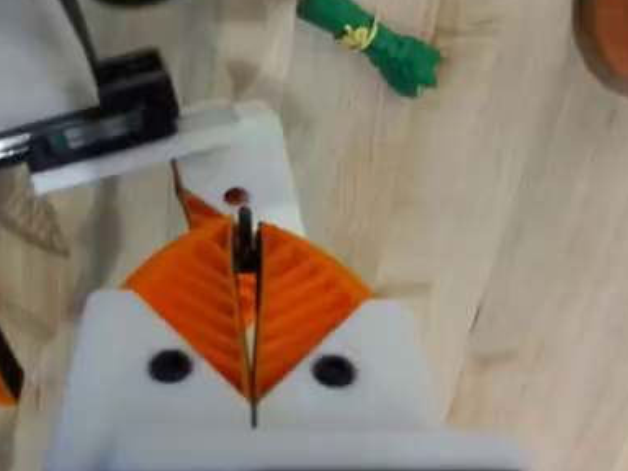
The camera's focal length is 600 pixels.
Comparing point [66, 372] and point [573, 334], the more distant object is point [573, 334].
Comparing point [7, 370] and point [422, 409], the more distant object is point [7, 370].
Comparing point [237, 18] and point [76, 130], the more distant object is point [237, 18].
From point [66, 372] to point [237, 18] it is 282 millimeters.
